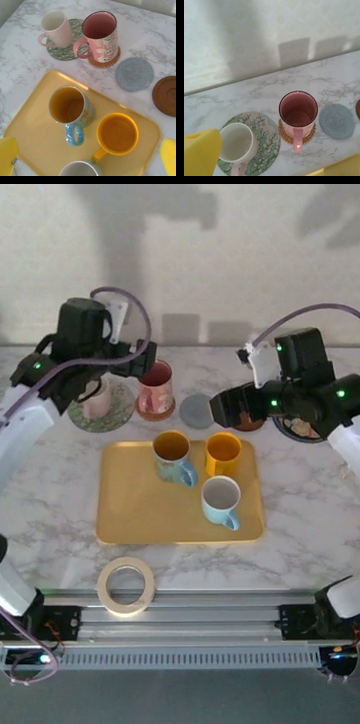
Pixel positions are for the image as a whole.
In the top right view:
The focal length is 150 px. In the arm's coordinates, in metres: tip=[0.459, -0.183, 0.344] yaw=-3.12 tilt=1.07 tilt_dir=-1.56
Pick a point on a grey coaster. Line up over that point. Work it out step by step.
Grey coaster: at (337, 120)
Going straight down, the gripper lands at: (295, 171)
Error right in the picture ≈ 0.122 m
Error up in the picture ≈ 0.133 m
Picture right, in the arm's axes = (cos(yaw), sin(yaw)) = (cos(-3.12), sin(-3.12)) = (-1.000, -0.022)
Picture up, in the arm's axes = (-sin(yaw), cos(yaw)) = (0.022, -1.000)
Move = error right × picture right + error up × picture up = 0.122 × (-1.000, -0.022) + 0.133 × (0.022, -1.000) = (-0.119, -0.136) m
New position = tip + move = (0.459, -0.183) + (-0.119, -0.136) = (0.340, -0.319) m
Length of the move = √((-0.119)² + (-0.136)²) = 0.181 m
Lined up to begin with (within 0.02 m)? 0.181 ≥ 0.02, so no
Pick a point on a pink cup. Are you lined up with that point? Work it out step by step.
Pink cup: at (298, 112)
Going straight down, the gripper lands at: (295, 171)
Error right in the picture ≈ 0.006 m
Error up in the picture ≈ 0.153 m
Picture right, in the arm's axes = (cos(yaw), sin(yaw)) = (cos(-3.12), sin(-3.12)) = (-1.000, -0.022)
Picture up, in the arm's axes = (-sin(yaw), cos(yaw)) = (0.022, -1.000)
Move = error right × picture right + error up × picture up = 0.006 × (-1.000, -0.022) + 0.153 × (0.022, -1.000) = (-0.003, -0.153) m
New position = tip + move = (0.459, -0.183) + (-0.003, -0.153) = (0.456, -0.336) m
Length of the move = √((-0.003)² + (-0.153)²) = 0.153 m
Lined up (within 0.02 m)? 0.153 ≥ 0.02, so no
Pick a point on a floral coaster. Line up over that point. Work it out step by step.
Floral coaster: at (266, 128)
Going straight down, the gripper lands at: (295, 171)
Error right in the picture ≈ -0.084 m
Error up in the picture ≈ 0.110 m
Picture right, in the arm's axes = (cos(yaw), sin(yaw)) = (cos(-3.12), sin(-3.12)) = (-1.000, -0.022)
Picture up, in the arm's axes = (-sin(yaw), cos(yaw)) = (0.022, -1.000)
Move = error right × picture right + error up × picture up = -0.084 × (-1.000, -0.022) + 0.110 × (0.022, -1.000) = (0.086, -0.108) m
New position = tip + move = (0.459, -0.183) + (0.086, -0.108) = (0.545, -0.291) m
Length of the move = √(0.086² + (-0.108)²) = 0.138 m
Lined up to begin with (within 0.02 m)? 0.138 ≥ 0.02, so no
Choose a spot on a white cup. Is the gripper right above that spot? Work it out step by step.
White cup: at (236, 143)
Going straight down, the gripper lands at: (295, 171)
Error right in the picture ≈ -0.164 m
Error up in the picture ≈ 0.065 m
Picture right, in the arm's axes = (cos(yaw), sin(yaw)) = (cos(-3.12), sin(-3.12)) = (-1.000, -0.022)
Picture up, in the arm's axes = (-sin(yaw), cos(yaw)) = (0.022, -1.000)
Move = error right × picture right + error up × picture up = -0.164 × (-1.000, -0.022) + 0.065 × (0.022, -1.000) = (0.165, -0.061) m
New position = tip + move = (0.459, -0.183) + (0.165, -0.061) = (0.624, -0.244) m
Length of the move = √(0.165² + (-0.061)²) = 0.176 m
Lined up (within 0.02 m)? 0.176 ≥ 0.02, so no
